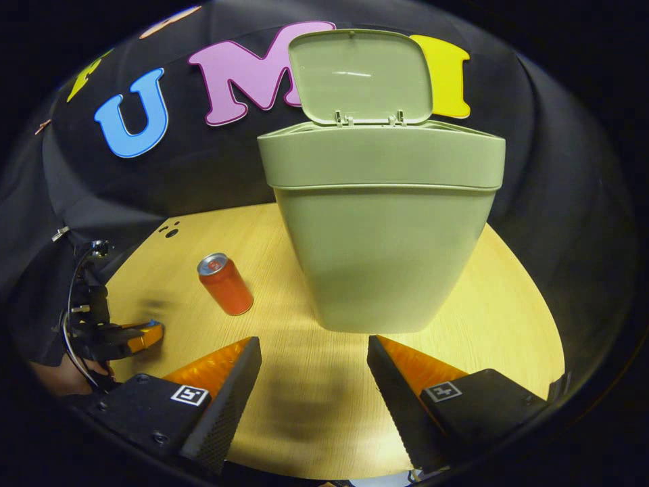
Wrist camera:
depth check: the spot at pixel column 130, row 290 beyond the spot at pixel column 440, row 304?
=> Yep
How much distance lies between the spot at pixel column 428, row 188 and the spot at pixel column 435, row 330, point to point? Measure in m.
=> 0.233 metres
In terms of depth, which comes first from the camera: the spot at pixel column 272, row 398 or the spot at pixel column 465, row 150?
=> The spot at pixel column 465, row 150
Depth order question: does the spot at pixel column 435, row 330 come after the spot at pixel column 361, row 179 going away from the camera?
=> Yep
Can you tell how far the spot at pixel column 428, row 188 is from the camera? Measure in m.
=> 0.123 metres
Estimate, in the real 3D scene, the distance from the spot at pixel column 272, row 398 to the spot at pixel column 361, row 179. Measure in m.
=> 0.291 metres
